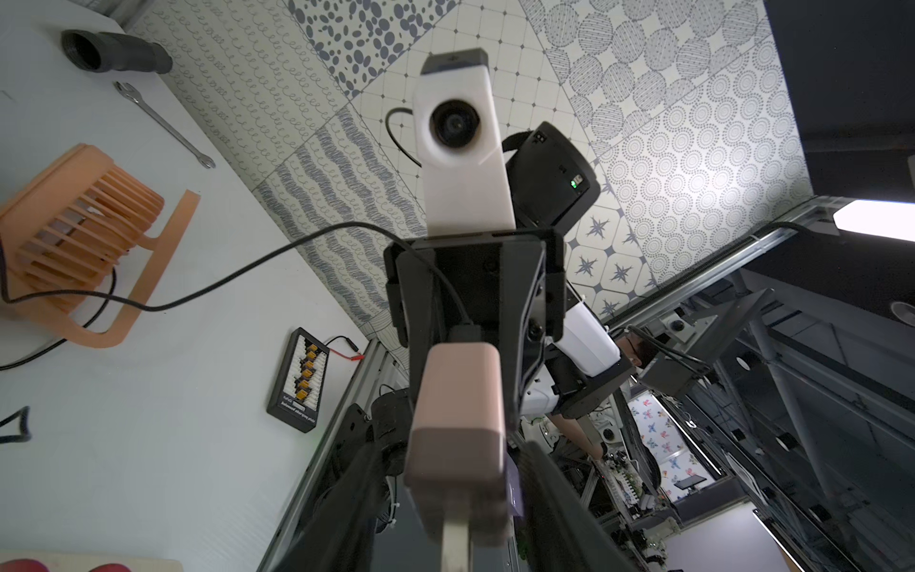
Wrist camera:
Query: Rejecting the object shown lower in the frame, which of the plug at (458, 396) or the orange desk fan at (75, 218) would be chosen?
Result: The orange desk fan.
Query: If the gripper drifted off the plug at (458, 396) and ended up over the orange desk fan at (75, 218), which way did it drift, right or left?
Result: Left.
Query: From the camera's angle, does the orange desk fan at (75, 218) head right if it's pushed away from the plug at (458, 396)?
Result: No.
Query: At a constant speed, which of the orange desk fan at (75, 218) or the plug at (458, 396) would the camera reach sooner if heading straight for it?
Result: The plug.
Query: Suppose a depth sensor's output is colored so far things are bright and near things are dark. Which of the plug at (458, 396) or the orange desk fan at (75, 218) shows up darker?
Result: The plug.
